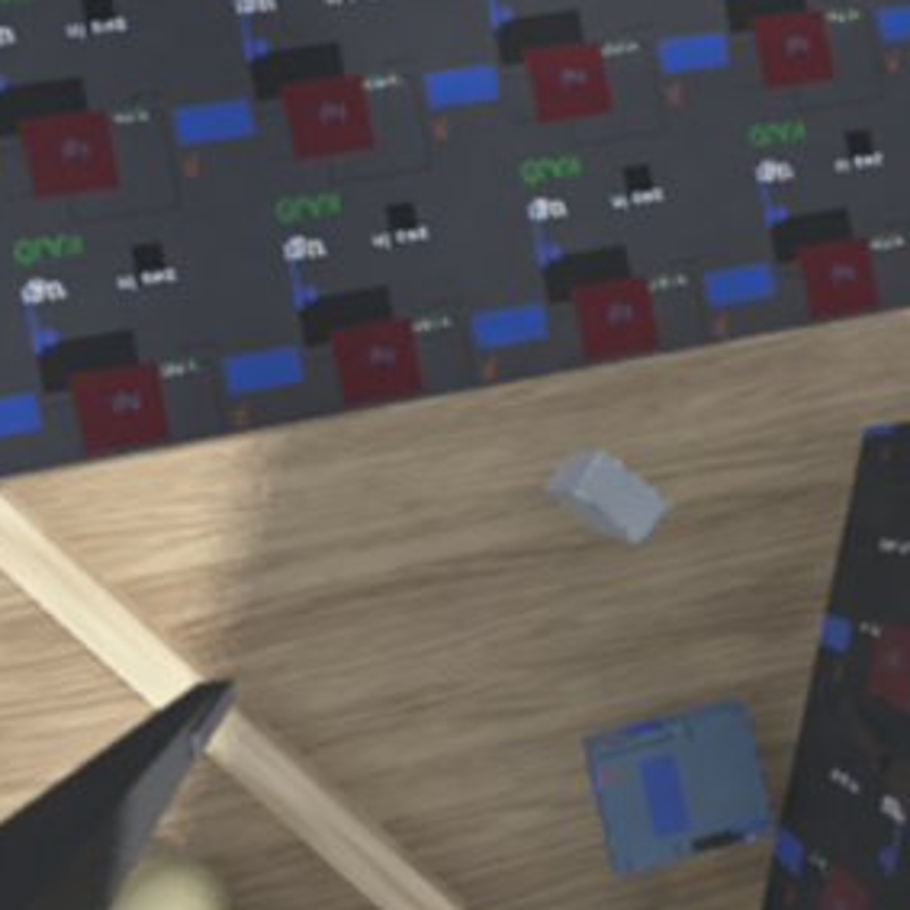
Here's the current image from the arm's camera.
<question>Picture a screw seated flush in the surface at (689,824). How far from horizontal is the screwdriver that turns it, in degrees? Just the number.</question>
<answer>90</answer>
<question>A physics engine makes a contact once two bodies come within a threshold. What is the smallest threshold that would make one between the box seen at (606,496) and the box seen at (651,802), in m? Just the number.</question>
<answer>0.067</answer>
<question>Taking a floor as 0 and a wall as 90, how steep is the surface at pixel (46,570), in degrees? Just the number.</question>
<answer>1</answer>
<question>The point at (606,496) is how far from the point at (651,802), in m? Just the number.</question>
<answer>0.113</answer>
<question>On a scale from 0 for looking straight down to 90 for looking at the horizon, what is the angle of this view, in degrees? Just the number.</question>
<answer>4</answer>
